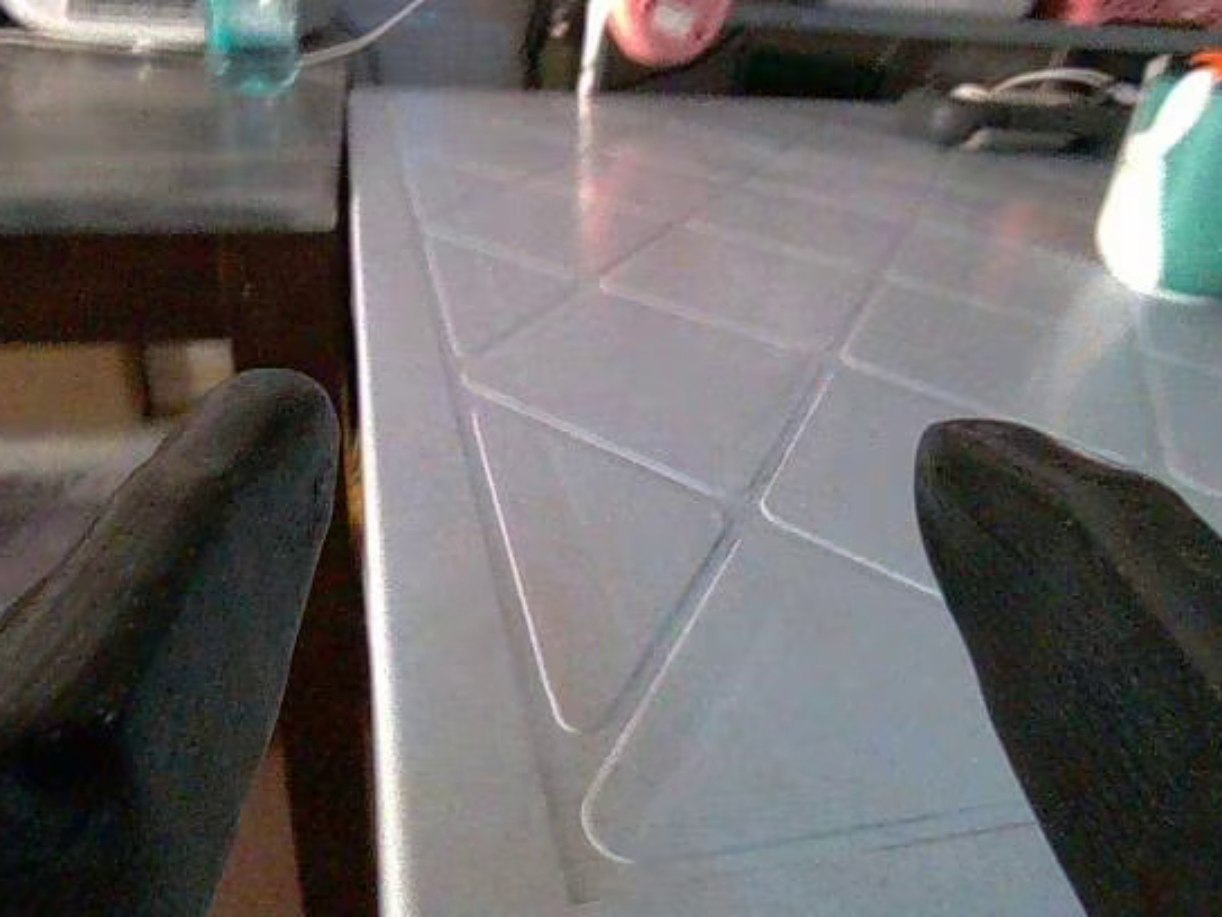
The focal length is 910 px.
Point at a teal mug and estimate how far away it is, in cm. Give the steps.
Position in the image: (1189, 221)
Opposite edges: (1189, 73), (1189, 297)
Apparent span = 297 − 73 = 224 px
Actual span ≈ 10.0 cm
Depth = focal length × actual span / apparent span = 910 × 10.0 / 224 = 40.6 cm
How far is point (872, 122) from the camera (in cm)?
74.8
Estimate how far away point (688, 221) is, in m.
0.467
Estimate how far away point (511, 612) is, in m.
0.200
